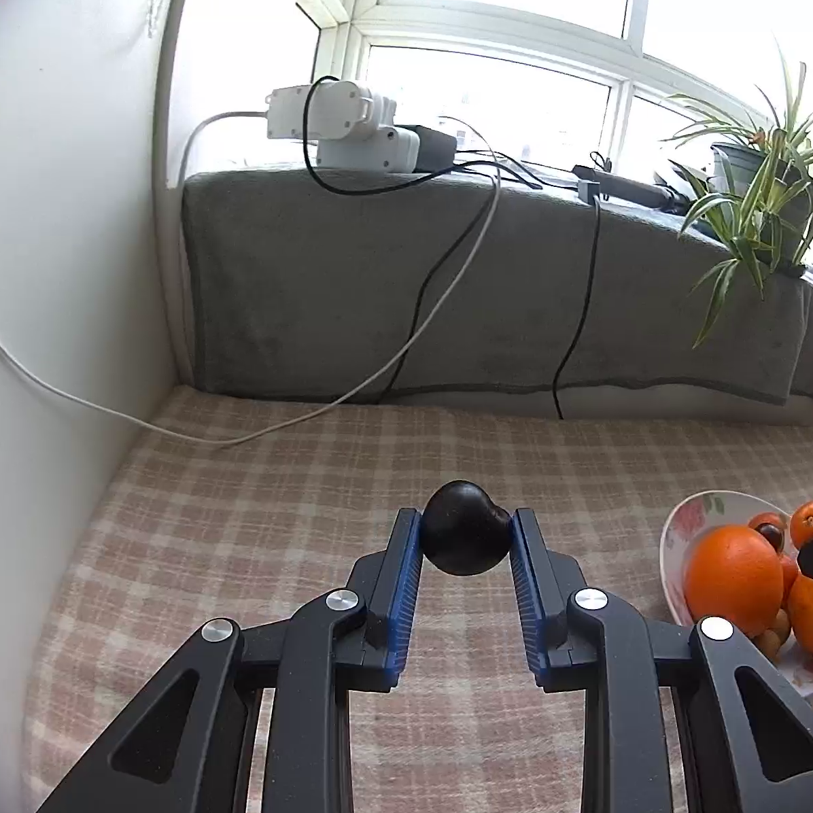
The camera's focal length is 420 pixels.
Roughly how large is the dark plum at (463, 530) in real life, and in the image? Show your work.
True size ~ 2.5 cm
Edges: (433, 565), (492, 500)
Size in pixels = sqrt((492 - 433)**2 + (565 - 500)**2) = 88 px
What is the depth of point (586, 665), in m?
0.065
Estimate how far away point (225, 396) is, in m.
0.339
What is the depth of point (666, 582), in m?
0.211
